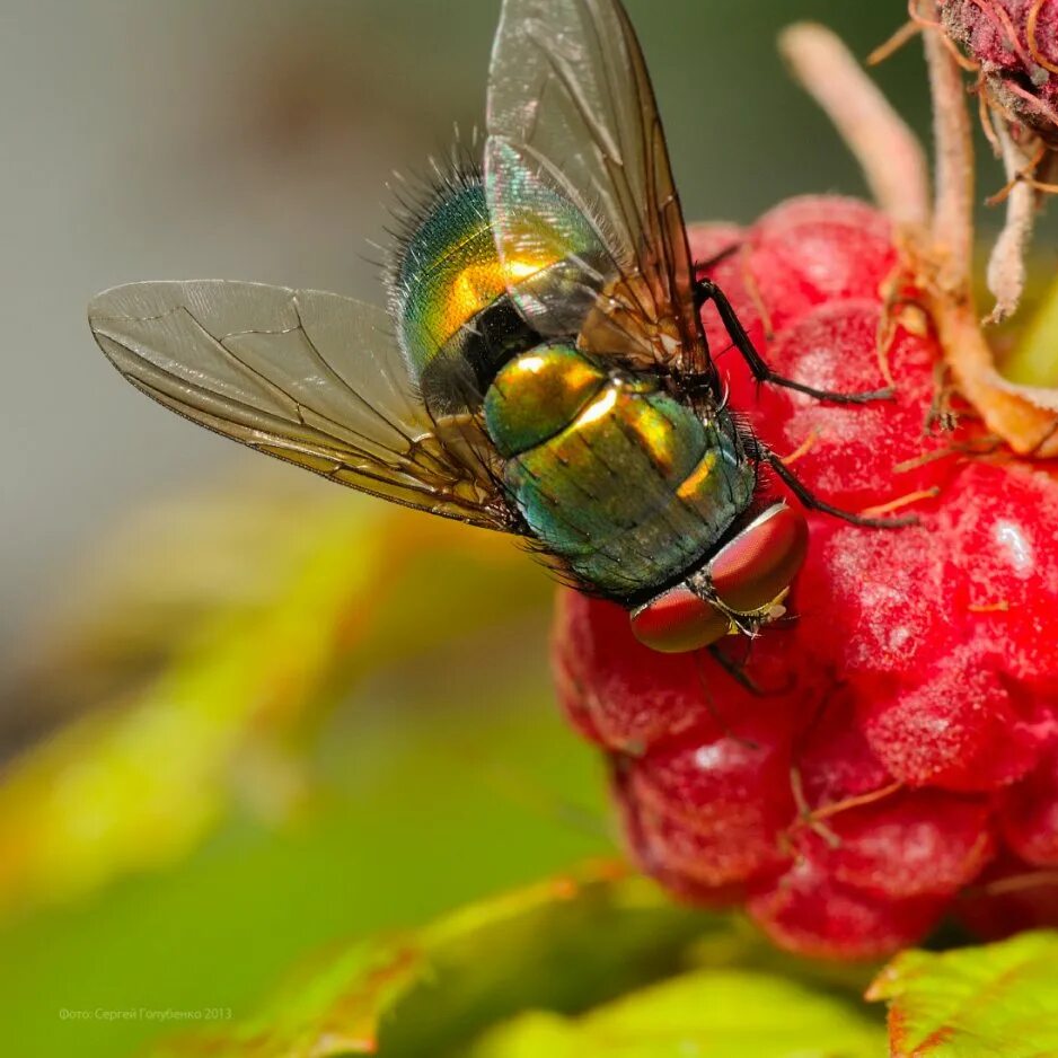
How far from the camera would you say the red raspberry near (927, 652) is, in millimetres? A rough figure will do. 44
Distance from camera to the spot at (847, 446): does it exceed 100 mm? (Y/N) N
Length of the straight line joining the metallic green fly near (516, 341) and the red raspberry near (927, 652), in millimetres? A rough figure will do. 9
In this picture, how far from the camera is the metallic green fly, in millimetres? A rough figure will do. 45
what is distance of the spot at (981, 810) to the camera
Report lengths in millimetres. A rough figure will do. 45
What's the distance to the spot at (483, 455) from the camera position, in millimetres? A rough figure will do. 46
